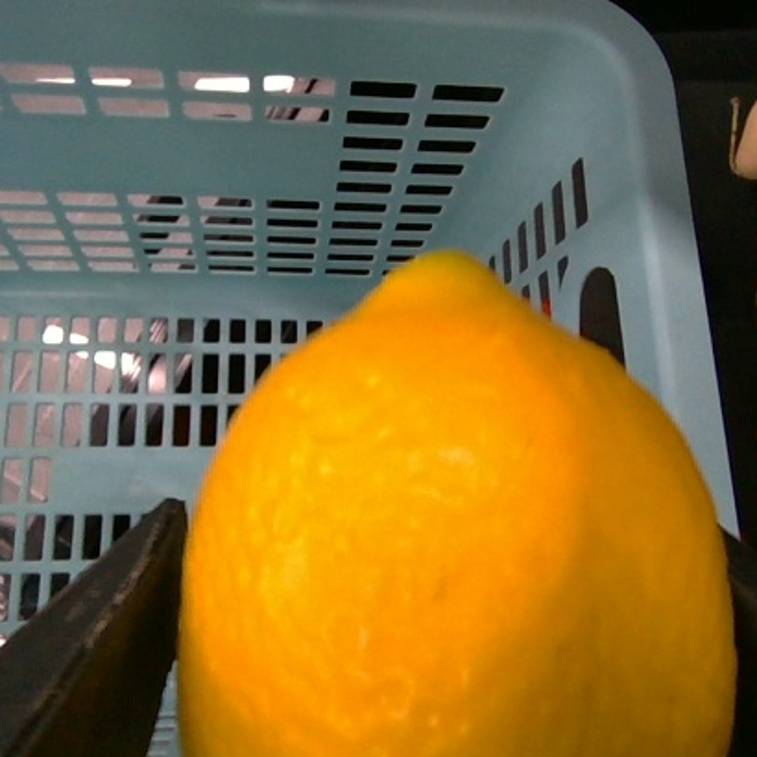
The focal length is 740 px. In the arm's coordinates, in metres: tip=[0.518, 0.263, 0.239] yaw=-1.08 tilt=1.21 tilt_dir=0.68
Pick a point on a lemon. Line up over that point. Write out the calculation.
Lemon: at (460, 543)
Going straight down, the gripper lands at: (416, 529)
Offset right in the picture ~ 0.015 m
Offset up in the picture ~ -0.016 m
Picture right, in the arm's axes = (cos(yaw), sin(yaw)) = (cos(-1.08), sin(-1.08)) = (0.471, -0.882)
Picture up, in the arm's axes = (-sin(yaw), cos(yaw)) = (0.882, 0.471)
Move = offset right * picture right + offset up * picture up = 0.015 * (0.471, -0.882) + (-0.016) * (0.882, 0.471) = (-0.007, -0.021) m
Goal = tip + move = (0.518, 0.263) + (-0.007, -0.021) = (0.511, 0.242) m
Length of the move = sqrt((-0.007)**2 + (-0.021)**2) = 0.022 m
Lined up before the move (within 0.02 m)? 0.022 >= 0.02, so no
